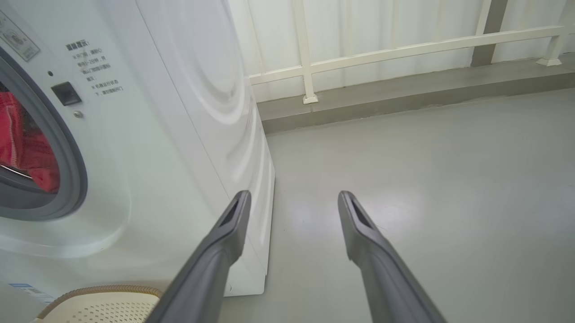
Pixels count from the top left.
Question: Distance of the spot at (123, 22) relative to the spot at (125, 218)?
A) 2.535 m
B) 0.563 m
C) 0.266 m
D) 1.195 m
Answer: C)

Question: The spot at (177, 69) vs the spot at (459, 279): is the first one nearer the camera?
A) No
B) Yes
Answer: B)

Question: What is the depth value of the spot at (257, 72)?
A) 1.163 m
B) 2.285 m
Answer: A)

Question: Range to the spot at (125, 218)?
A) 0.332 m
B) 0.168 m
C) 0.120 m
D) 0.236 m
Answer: A)

